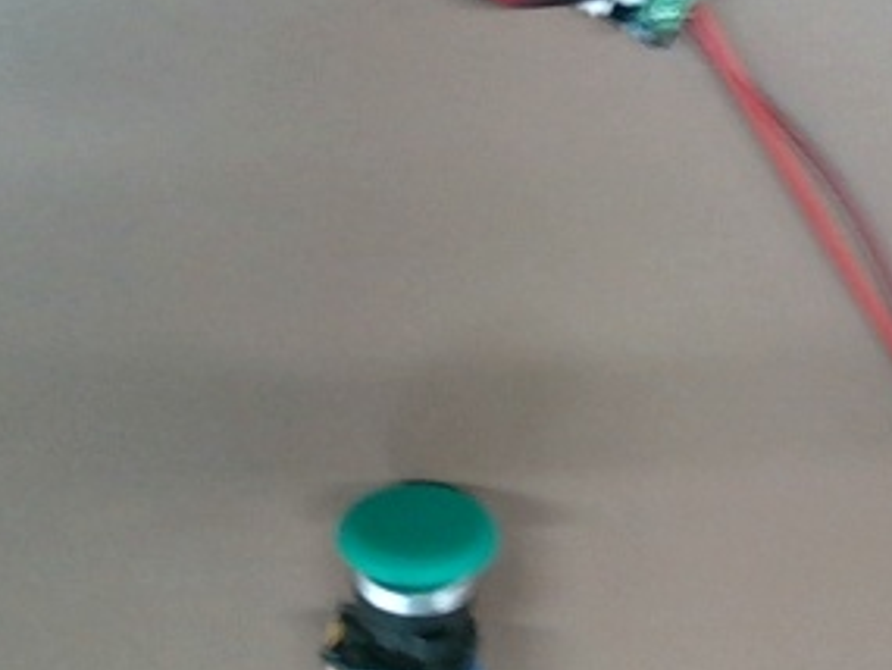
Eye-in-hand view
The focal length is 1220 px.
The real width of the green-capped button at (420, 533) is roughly 0.04 metres.
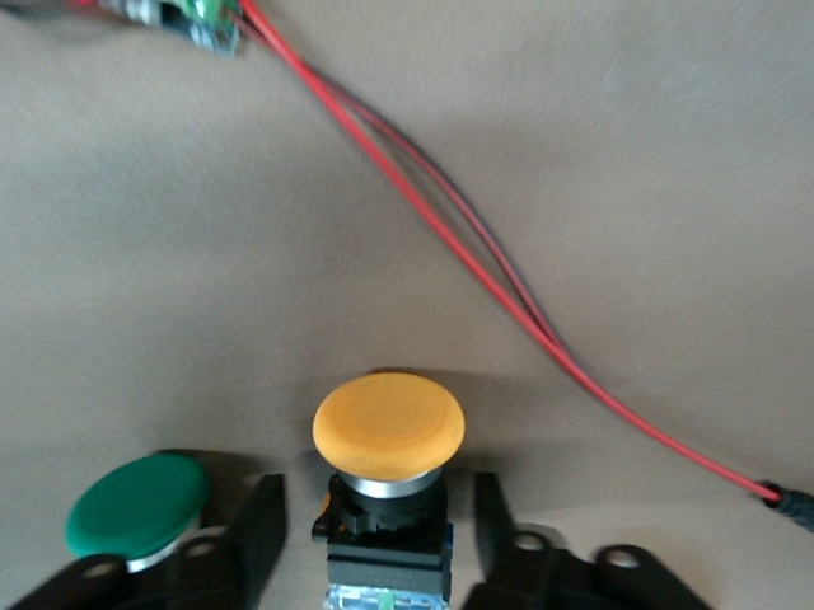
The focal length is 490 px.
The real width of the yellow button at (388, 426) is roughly 0.04 metres.
